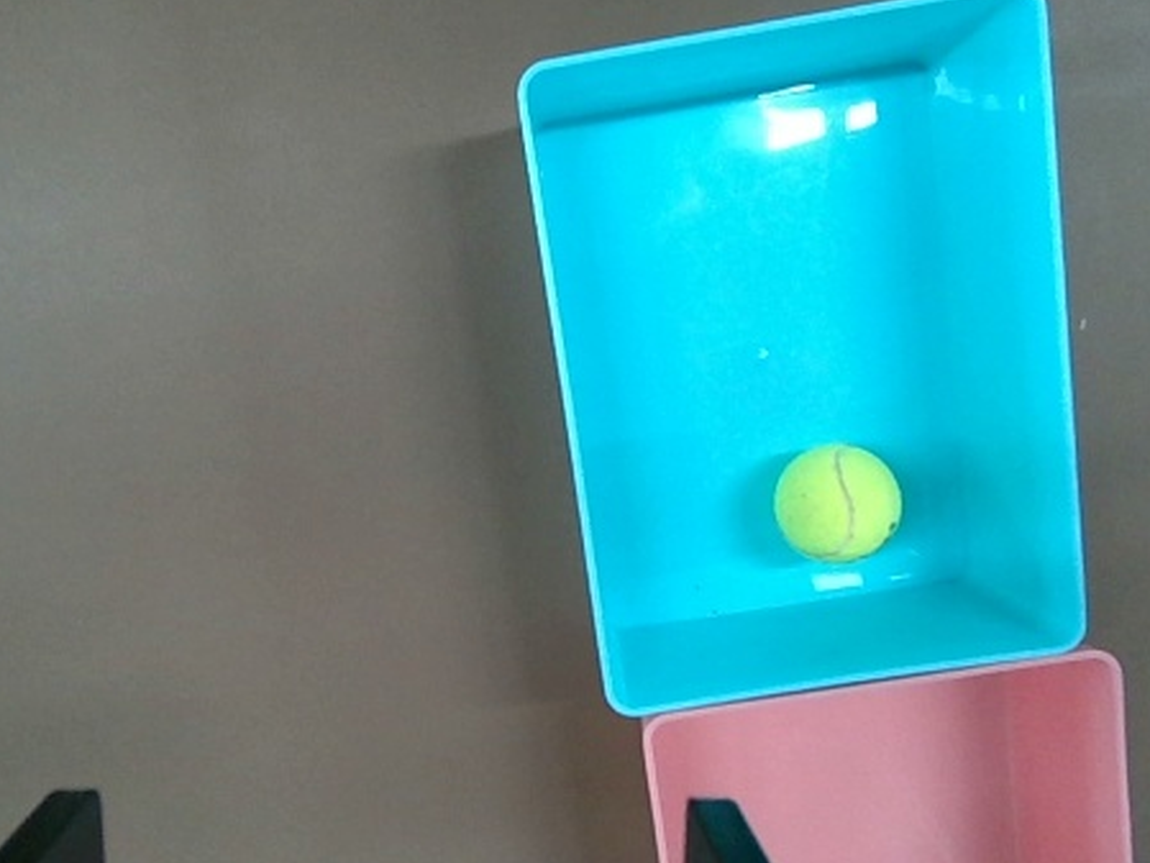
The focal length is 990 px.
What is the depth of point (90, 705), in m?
0.605
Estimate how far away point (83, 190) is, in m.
0.556
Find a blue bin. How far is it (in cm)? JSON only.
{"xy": [800, 213], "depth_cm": 55.4}
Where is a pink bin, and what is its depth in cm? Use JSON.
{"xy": [948, 807], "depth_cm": 60.5}
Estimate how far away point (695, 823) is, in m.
0.139
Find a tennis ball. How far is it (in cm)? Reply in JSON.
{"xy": [838, 505], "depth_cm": 51.6}
